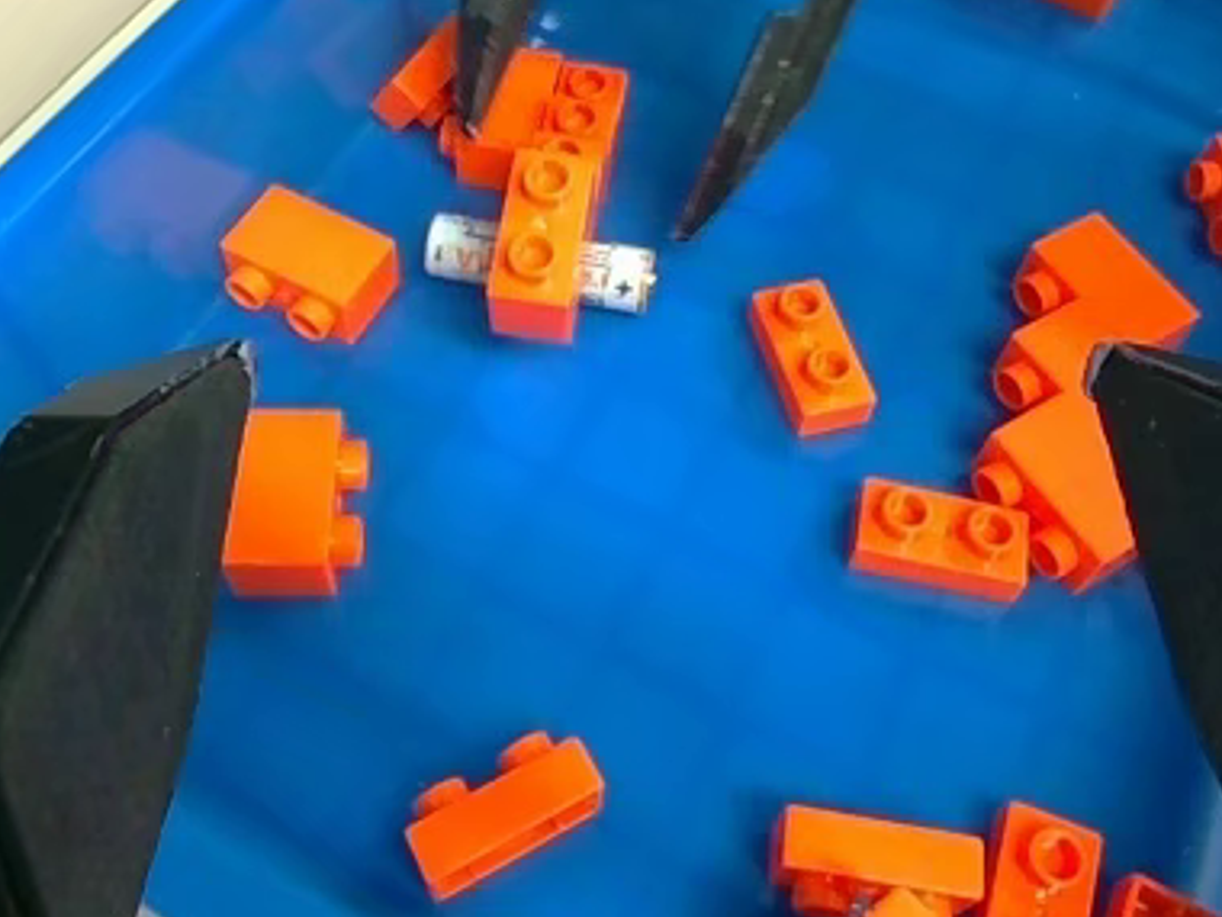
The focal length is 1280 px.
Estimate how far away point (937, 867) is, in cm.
18.5
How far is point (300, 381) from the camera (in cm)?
24.4
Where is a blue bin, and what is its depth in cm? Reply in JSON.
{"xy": [612, 535], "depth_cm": 22.8}
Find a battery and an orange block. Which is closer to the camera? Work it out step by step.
Battery: at (619, 271), depth ≈ 24.7 cm
Orange block: at (467, 834), depth ≈ 18.6 cm
Depths: 18.6 < 24.7
Answer: orange block
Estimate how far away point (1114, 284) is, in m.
0.245
